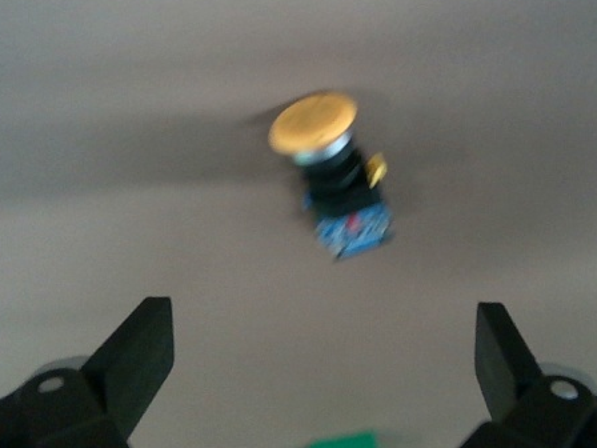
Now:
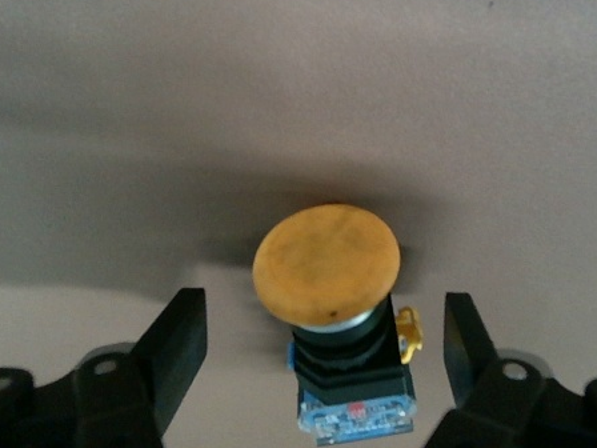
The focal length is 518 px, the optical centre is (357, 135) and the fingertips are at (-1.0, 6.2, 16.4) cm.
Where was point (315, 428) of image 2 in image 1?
[328, 246]
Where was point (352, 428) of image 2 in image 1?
[352, 243]
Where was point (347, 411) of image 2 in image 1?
[346, 225]
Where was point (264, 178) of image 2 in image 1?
[270, 86]
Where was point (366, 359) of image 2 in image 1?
[349, 184]
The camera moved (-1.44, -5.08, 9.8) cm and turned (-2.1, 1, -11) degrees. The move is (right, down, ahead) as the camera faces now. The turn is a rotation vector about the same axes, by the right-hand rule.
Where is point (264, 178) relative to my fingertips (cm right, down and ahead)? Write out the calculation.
In image 1: (270, 86)
Lens distortion: small
With the camera's turn undone = (270, 86) rotated by (2.1, -1, 11) degrees = (273, 50)
Disparity in y = 50 - 178 = -128 px
Pixels from centre = 50 - 135 = -85 px
Depth = (focal length · move down - pixels from centre · move ahead) / disparity = (518 · (-5.08) - (-85) · 9.8) / (-128) = (-2631.44 - (-833)) / (-128) = -1798.44 / (-128) = 14.1 cm
Right of the camera = (x - centre x) · depth / focal length = (264 - 357) · 14.1 / 518 = -2.5 cm
Down from the camera = (y - centre y) · depth / focal length = (178 - 135) · 14.1 / 518 = 1.2 cm
From the fingertips = (right, down, depth) - fingertips = (-2.5, 1.2, 14.1) - (-1.0, 6.2, 16.4) = (-1.5, -5.0, -2.3) cm
If I closed now, would that point be between the fingertips? no
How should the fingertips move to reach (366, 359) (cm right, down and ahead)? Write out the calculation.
In image 1: (349, 184)
Lens distortion: small
With the camera's turn undone = (349, 184) rotated by (2.1, -1, 11) degrees = (333, 162)
Disparity in y = 162 - 359 = -197 px
Pixels from centre = 162 - 135 = 27 px
Depth = (focal length · move down - pixels from centre · move ahead) / disparity = (518 · (-5.08) - 27 · 9.8) / (-197) = (-2631.44 - 264.6) / (-197) = -2896.04 / (-197) = 14.7 cm
Right of the camera = (x - centre x) · depth / focal length = (366 - 357) · 14.7 / 518 = 0.3 cm
Down from the camera = (y - centre y) · depth / focal length = (359 - 135) · 14.7 / 518 = 6.4 cm
From the fingertips = (right, down, depth) - fingertips = (0.3, 6.4, 14.7) - (-1.0, 6.2, 16.4) = (1.3, 0.2, -1.7) cm
If I closed now, would that point be between the fingertips? yes
